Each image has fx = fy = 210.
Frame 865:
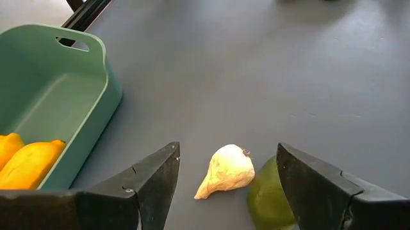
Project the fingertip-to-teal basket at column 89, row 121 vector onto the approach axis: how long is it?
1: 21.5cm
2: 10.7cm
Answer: 2
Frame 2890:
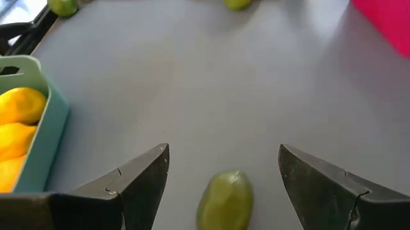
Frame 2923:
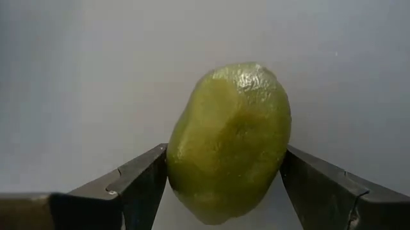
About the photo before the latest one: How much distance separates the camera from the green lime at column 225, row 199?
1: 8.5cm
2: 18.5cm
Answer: 2
